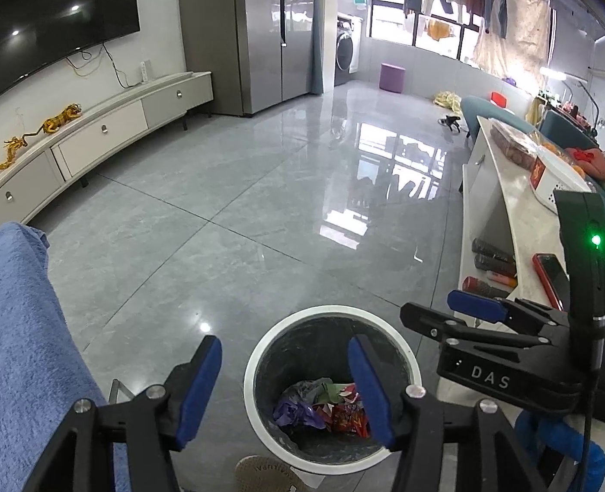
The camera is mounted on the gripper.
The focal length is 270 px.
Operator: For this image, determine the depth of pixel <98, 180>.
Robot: Looks like 45.9 in.
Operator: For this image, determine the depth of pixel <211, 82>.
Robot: Looks like 62.2 in.
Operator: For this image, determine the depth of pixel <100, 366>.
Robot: Looks like 20.1 in.
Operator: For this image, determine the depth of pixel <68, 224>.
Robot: Looks like 35.8 in.
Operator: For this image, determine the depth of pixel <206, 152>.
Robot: Looks like 52.3 in.
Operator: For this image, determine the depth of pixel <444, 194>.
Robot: Looks like 46.1 in.
